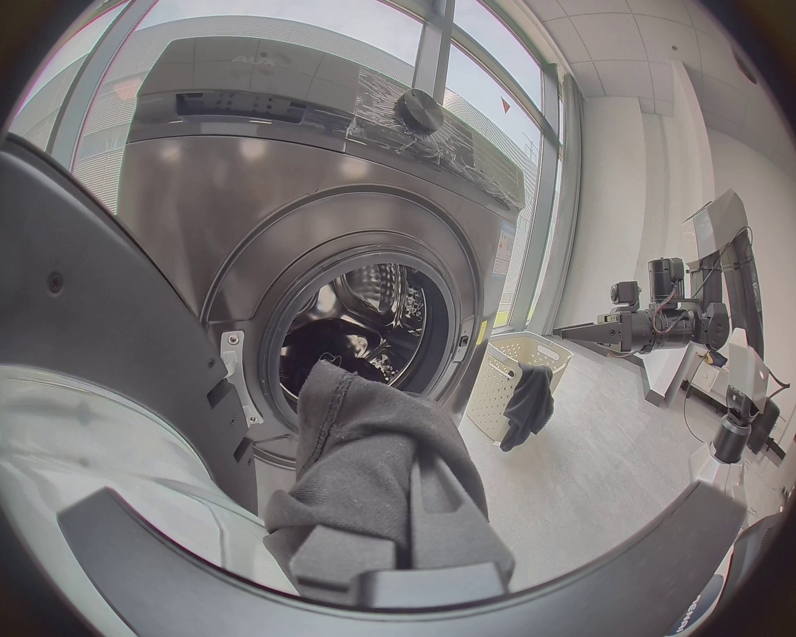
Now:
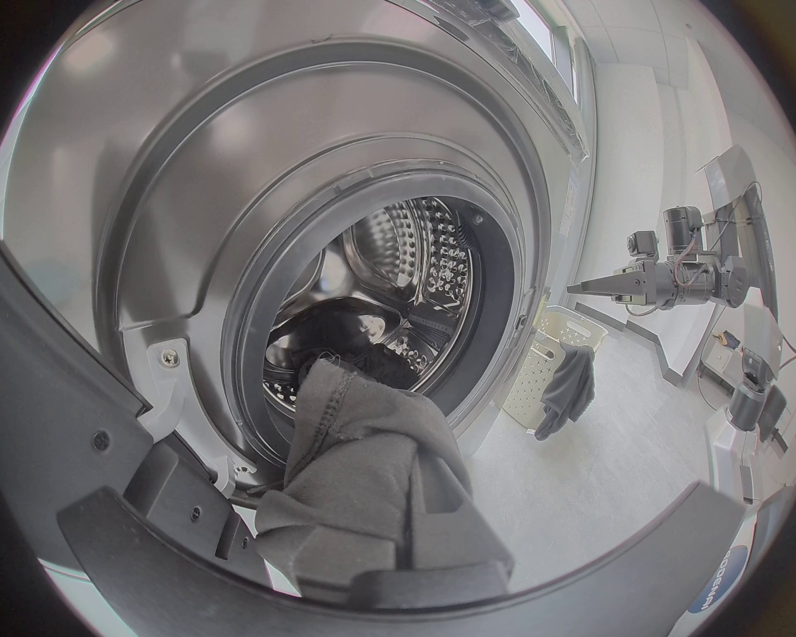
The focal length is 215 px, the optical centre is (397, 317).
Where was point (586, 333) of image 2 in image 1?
[555, 356]
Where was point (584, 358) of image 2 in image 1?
[540, 376]
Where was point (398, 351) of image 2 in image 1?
[377, 365]
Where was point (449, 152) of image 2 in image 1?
[387, 237]
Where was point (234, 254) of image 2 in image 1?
[277, 293]
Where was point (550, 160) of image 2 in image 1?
[476, 224]
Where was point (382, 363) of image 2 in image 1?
[362, 374]
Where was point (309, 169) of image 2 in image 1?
[312, 256]
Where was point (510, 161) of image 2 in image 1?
[435, 233]
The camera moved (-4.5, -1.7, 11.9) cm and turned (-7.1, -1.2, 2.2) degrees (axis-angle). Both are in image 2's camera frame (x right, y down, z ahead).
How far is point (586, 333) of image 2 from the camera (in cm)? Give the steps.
Same point in image 1: (555, 356)
Lens distortion: too large to triangulate
Estimated depth ≈ 68.6 cm
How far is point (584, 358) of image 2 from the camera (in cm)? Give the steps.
Same point in image 1: (540, 376)
Lens distortion: too large to triangulate
Estimated depth ≈ 44.7 cm
